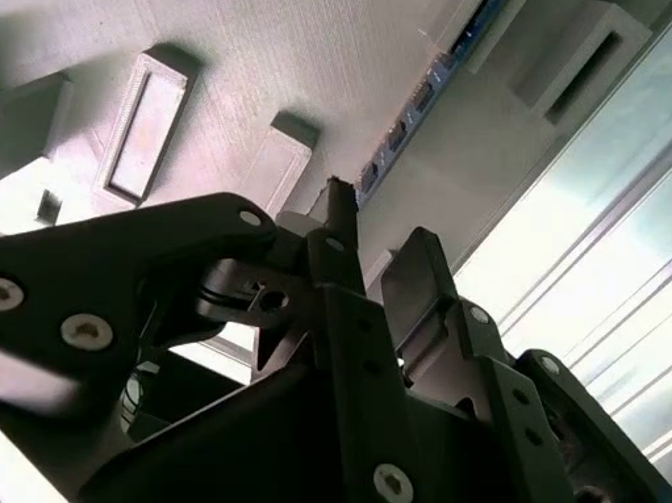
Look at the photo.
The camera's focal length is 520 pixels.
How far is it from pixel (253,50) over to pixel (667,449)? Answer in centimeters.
28.3 cm
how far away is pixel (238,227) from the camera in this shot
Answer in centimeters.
11.0 cm
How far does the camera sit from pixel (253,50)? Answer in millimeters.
179 mm
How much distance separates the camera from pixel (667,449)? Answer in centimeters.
26.9 cm
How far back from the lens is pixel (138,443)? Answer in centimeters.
6.9 cm
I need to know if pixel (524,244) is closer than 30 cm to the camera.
Yep
